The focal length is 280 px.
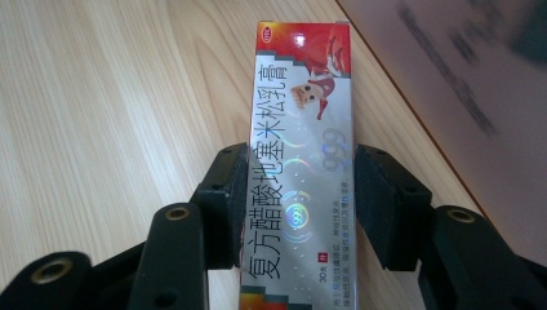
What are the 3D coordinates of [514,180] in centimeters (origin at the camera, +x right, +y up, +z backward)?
(8.5, -0.9, -9.8)

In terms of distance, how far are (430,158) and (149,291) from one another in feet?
0.412

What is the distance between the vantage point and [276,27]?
104 mm

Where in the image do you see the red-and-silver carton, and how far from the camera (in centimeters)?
(299, 160), 9.0 centimeters

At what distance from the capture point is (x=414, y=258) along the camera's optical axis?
73mm

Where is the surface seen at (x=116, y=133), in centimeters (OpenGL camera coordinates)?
(-7.5, 1.0, -13.3)

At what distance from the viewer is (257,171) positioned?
3.53 inches

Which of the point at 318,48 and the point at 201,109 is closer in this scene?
the point at 318,48

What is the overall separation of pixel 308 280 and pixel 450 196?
0.082 metres

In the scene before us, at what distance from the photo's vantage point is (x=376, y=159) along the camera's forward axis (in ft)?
0.278

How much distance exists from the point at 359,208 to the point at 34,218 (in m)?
0.139

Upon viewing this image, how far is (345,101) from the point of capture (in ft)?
0.313

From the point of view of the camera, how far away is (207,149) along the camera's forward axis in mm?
131

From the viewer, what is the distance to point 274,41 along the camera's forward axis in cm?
10.1

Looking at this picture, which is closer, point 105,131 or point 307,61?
point 307,61

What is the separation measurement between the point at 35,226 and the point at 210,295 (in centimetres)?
8.4

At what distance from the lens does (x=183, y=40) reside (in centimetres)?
14.6

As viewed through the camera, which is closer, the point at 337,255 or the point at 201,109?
the point at 337,255
